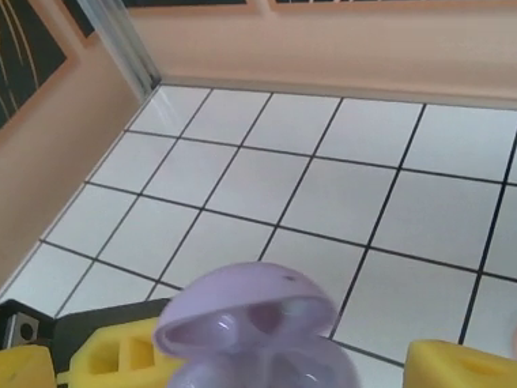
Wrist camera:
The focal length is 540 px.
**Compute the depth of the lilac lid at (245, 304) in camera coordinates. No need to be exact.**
13 cm.

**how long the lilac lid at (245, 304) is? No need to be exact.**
4 cm.

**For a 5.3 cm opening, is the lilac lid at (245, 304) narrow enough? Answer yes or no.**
Yes.

